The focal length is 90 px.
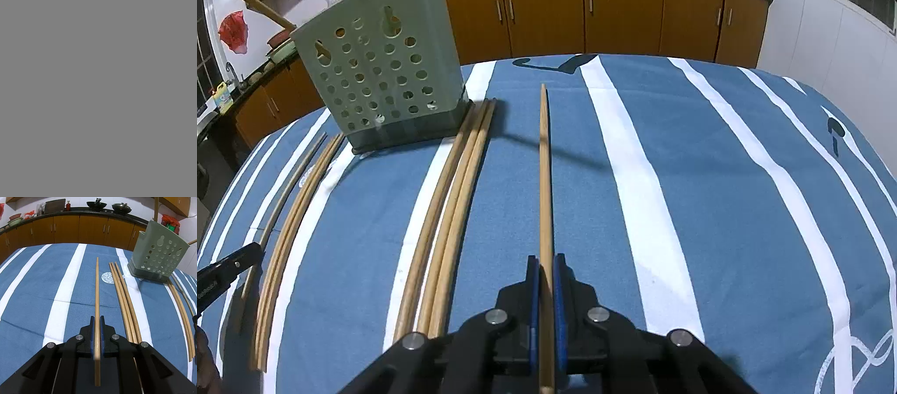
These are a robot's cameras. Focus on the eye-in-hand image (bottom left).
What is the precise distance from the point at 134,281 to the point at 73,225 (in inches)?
50.34

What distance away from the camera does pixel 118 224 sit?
0.985 m

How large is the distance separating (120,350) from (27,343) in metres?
0.121

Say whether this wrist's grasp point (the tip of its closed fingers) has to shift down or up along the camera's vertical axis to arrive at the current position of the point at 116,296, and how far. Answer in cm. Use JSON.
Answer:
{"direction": "up", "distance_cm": 3.2}

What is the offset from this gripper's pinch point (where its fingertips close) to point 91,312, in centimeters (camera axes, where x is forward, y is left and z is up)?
(0.9, 0.9, 1.0)

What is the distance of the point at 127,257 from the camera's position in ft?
0.911

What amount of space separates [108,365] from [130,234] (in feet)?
4.797

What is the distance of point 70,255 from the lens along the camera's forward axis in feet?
0.767

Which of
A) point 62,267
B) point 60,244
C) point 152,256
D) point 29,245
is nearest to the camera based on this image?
point 152,256

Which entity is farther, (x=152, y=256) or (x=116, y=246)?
(x=116, y=246)

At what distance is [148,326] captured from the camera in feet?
0.444

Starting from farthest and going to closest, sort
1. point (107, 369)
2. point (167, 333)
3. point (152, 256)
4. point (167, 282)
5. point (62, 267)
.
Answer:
1. point (167, 282)
2. point (62, 267)
3. point (152, 256)
4. point (167, 333)
5. point (107, 369)

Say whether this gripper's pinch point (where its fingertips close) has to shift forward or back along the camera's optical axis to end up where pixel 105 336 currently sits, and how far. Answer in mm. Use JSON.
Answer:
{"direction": "back", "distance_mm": 49}

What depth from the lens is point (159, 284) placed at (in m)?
0.217

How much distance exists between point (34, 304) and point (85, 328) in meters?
0.102

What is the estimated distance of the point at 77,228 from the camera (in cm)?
102.6

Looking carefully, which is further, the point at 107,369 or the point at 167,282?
the point at 167,282

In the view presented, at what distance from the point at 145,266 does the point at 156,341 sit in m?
0.162

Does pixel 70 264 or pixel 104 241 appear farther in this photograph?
pixel 104 241

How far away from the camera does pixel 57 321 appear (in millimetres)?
121

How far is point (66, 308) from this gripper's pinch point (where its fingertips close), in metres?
0.049

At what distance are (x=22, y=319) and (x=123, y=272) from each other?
23.5 centimetres

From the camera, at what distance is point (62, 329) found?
11.5 centimetres

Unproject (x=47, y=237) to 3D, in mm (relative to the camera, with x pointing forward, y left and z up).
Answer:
(1059, 766, 888)

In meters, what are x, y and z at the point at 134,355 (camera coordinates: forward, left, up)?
(0.061, -0.029, -0.048)

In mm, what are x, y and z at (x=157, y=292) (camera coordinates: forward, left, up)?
(192, -141, 6)

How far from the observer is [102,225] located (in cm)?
100.9
